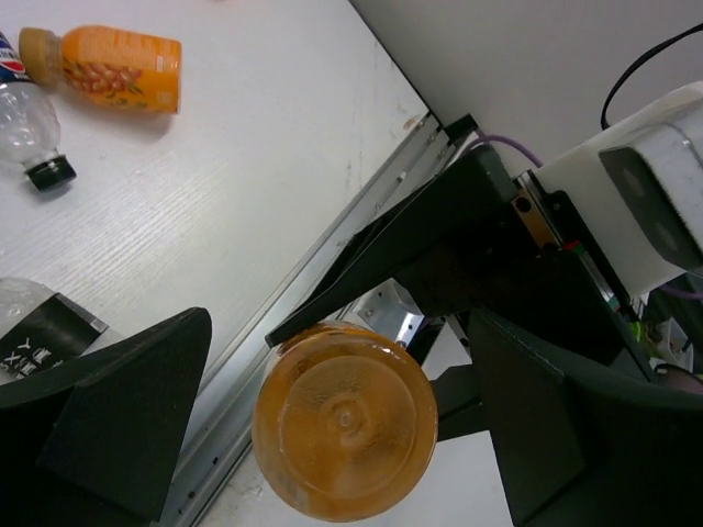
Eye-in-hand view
closer one (the spot at pixel (x=221, y=293), the spot at pixel (x=405, y=155)) ... spot at pixel (x=221, y=293)
measured distance the spot at pixel (x=100, y=493) to the spot at pixel (x=405, y=155) (m) ... 0.579
excess range of the spot at pixel (x=528, y=115) relative to the spot at pixel (x=324, y=371) (m) ... 0.511
the spot at pixel (x=562, y=284) distance from viewpoint (m) ... 0.158
